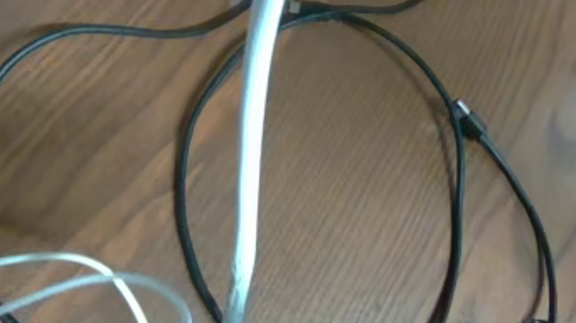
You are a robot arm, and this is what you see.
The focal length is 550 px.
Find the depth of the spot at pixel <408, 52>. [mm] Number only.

378

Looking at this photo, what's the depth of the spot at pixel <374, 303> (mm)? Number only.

318

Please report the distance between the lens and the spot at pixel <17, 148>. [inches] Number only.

11.1

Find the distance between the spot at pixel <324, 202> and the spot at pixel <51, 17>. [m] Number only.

0.193

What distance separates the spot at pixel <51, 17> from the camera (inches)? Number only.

12.2

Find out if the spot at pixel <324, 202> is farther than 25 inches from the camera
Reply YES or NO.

NO

